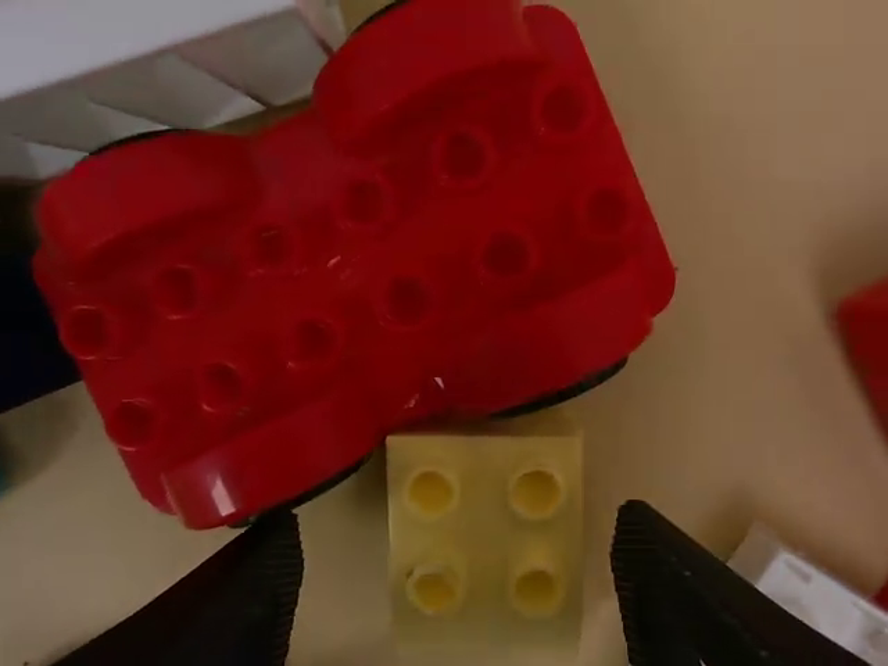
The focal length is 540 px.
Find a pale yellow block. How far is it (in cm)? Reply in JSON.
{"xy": [486, 500], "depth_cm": 8.7}
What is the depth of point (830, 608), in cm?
9.7
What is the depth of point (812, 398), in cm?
10.5
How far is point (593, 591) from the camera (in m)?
0.111
